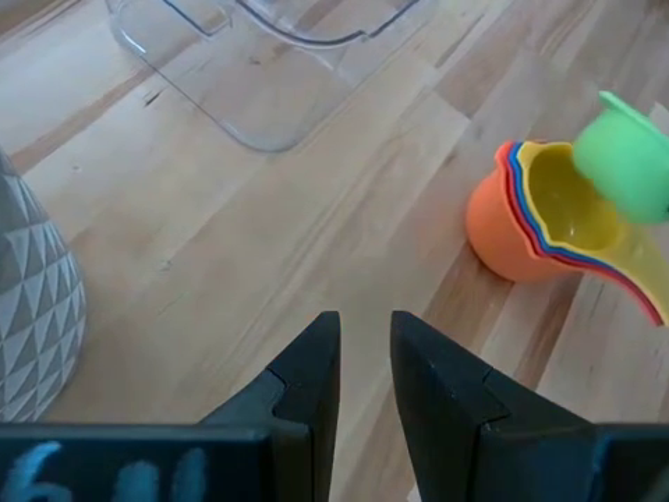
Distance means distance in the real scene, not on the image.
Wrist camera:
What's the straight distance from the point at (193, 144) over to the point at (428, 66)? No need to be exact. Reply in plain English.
About 20 centimetres apart.
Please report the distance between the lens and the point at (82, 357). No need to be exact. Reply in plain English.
Around 22 centimetres.
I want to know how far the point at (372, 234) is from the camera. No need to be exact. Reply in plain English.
Close to 29 centimetres.
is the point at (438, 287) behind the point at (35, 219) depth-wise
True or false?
True.
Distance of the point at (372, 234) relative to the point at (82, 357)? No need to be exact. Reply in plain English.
Best guess: 18 centimetres.
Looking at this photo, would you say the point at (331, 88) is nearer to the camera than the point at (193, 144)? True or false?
False.
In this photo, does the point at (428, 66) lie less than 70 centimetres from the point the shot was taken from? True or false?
True.
